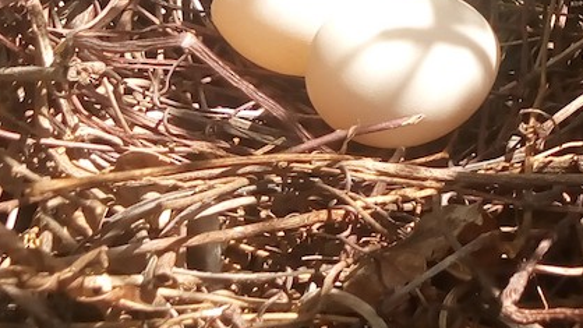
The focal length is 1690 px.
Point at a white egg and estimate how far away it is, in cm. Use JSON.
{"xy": [402, 64], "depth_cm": 29.5}
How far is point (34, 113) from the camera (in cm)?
28.0
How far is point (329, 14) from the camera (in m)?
0.309
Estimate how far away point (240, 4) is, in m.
0.312
